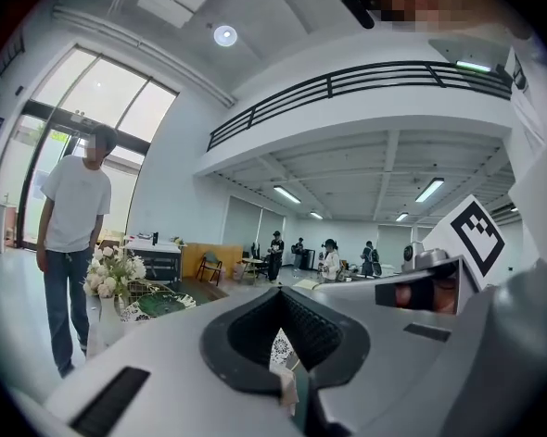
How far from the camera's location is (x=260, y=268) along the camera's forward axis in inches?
173.66

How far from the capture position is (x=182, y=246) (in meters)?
2.431

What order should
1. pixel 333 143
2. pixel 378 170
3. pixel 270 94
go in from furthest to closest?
pixel 270 94
pixel 378 170
pixel 333 143

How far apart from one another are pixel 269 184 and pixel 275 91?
2.247m

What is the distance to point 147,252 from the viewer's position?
134.9cm

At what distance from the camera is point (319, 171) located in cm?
275.7

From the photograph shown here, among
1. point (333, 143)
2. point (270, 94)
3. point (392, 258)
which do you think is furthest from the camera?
point (392, 258)

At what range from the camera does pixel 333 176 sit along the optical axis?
2.513m

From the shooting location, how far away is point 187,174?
300.5 centimetres

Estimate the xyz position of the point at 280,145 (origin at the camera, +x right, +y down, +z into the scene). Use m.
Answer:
(0.091, -0.982, 1.760)

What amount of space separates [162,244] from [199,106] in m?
3.681

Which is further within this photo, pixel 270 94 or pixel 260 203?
pixel 260 203

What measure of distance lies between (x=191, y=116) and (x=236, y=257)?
13.983 feet

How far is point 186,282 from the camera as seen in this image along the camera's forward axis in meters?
2.556

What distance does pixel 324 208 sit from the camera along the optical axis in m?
4.961

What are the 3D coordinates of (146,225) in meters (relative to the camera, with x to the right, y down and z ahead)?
(-2.618, 0.138, 2.330)

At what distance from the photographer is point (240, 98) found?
3269mm

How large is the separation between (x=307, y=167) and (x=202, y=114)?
3.206m

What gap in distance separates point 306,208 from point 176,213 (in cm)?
433.9

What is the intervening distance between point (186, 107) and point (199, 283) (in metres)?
4.347

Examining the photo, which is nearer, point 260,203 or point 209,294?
point 209,294

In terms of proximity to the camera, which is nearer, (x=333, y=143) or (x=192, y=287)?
(x=333, y=143)

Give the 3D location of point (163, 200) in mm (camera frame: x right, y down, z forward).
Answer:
(-2400, -399, 2606)
